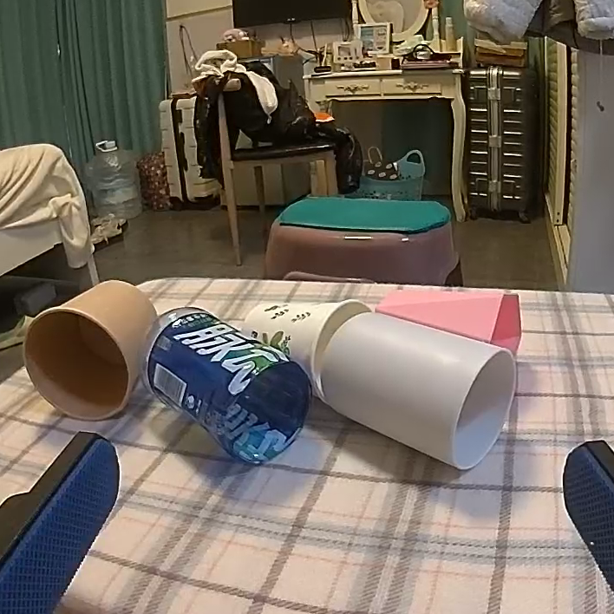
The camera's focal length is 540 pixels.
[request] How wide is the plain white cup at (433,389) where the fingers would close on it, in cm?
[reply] 6.5 centimetres.
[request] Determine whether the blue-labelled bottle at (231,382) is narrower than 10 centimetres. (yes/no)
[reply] Yes.
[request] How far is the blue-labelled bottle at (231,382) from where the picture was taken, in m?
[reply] 0.280 metres.
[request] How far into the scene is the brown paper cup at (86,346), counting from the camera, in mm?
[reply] 410 millimetres.
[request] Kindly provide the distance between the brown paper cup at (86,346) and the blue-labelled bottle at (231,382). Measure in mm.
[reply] 202 millimetres.
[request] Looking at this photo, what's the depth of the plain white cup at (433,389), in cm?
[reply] 27.1 centimetres.
